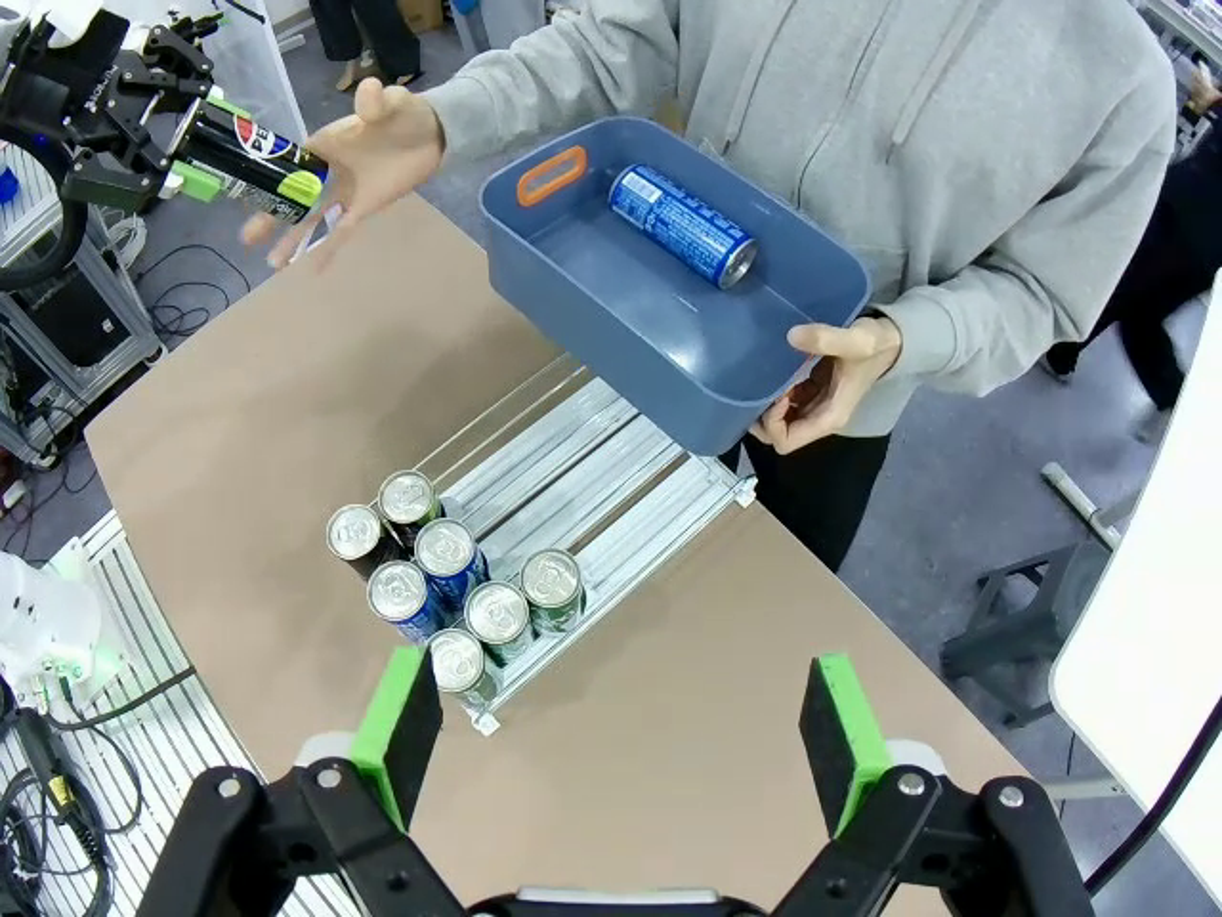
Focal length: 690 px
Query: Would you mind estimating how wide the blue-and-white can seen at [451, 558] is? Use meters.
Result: About 0.046 meters across.
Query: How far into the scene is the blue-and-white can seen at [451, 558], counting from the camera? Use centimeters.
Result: It's 55.9 centimeters away.
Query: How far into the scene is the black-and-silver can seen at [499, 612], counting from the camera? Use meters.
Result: 0.546 meters, roughly.
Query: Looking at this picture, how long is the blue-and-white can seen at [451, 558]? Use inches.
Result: 2.6 inches end to end.
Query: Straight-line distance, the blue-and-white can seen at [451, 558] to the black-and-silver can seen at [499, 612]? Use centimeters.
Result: roughly 6.1 centimeters
